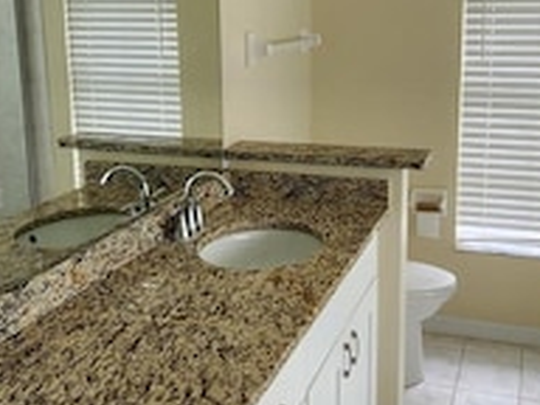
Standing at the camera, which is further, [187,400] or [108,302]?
[108,302]

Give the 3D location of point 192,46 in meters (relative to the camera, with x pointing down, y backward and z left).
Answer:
(-0.48, -2.18, 0.23)

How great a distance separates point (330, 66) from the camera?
10.5ft

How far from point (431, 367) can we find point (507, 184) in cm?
86

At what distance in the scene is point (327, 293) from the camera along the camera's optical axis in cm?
164

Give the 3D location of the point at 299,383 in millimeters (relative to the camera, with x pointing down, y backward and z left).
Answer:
(378, -1562, -67)

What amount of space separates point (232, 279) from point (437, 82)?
1738 millimetres

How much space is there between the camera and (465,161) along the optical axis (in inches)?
125

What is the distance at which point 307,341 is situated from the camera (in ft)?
5.24

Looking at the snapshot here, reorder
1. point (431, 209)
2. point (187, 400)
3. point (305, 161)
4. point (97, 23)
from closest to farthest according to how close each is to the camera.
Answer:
1. point (187, 400)
2. point (97, 23)
3. point (305, 161)
4. point (431, 209)

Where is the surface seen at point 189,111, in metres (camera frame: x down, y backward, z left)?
(-0.29, -2.23, 0.24)

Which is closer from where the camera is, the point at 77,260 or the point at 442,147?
the point at 77,260

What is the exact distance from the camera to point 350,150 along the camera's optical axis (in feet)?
7.72

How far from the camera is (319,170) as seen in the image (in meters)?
2.30

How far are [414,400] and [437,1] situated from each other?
1641 mm

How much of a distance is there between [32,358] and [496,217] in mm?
2351

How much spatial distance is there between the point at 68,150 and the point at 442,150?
6.27ft

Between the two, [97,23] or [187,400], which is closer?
[187,400]

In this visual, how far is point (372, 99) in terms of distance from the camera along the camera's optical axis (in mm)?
3189

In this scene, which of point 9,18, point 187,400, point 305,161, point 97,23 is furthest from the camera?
point 305,161

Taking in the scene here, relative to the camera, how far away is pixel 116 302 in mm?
1623

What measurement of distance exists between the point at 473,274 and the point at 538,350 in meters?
0.43

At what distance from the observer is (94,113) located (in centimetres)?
182
